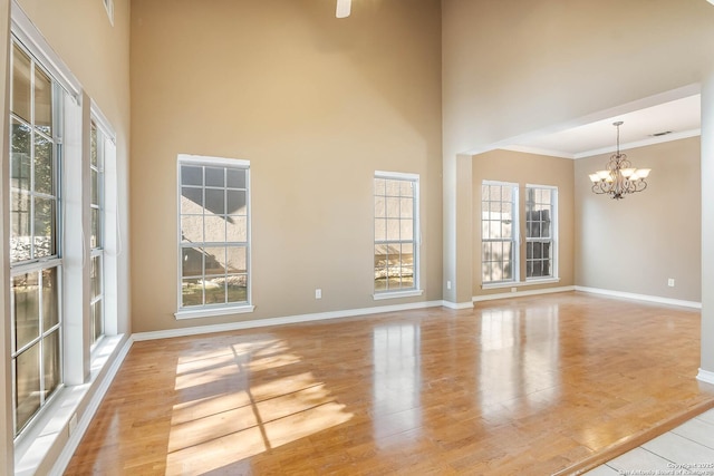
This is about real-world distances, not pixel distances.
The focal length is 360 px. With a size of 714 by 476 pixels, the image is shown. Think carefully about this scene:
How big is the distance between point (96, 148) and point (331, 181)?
2760mm

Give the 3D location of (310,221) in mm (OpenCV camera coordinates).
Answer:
(-643, -232, 4953)

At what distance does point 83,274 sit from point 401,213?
432 cm

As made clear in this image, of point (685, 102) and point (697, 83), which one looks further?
point (685, 102)

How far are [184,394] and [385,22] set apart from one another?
552 centimetres

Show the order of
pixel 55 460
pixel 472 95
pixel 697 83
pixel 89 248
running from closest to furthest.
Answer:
pixel 55 460
pixel 89 248
pixel 697 83
pixel 472 95

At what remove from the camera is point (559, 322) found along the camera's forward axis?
16.1 feet

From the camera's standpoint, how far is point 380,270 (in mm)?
5641

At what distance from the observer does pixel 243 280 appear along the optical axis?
4680 millimetres

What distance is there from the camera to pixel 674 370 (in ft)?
10.5

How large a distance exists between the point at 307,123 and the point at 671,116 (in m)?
5.18

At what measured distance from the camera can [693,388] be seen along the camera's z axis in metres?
2.84

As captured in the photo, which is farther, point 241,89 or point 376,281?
point 376,281

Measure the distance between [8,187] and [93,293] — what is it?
203 cm

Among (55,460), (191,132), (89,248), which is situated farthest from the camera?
(191,132)

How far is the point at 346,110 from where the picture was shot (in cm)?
518

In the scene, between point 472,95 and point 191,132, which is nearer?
point 191,132

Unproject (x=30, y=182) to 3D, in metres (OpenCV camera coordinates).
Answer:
(-1.77, -0.30, 1.94)

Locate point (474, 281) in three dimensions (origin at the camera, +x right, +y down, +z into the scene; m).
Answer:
(2.14, 0.79, 6.49)

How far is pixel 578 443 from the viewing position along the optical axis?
2102mm

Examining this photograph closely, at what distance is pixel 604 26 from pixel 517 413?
374cm

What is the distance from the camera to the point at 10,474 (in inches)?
54.7

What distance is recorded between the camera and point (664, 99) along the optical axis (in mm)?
3229
